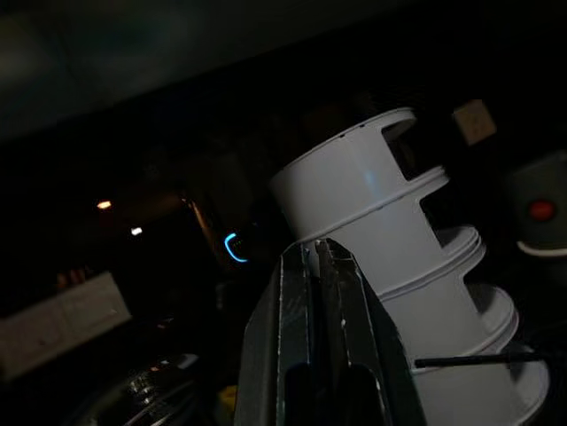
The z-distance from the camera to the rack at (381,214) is 17.4 inches.
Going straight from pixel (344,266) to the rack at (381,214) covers 14.7 inches.
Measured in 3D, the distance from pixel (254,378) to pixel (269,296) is 0.7 inches.
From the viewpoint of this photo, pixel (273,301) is 3.0 inches away.
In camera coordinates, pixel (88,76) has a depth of 20.3 inches.
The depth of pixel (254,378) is 2.5 inches.
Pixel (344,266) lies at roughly 3.3 inches from the camera.
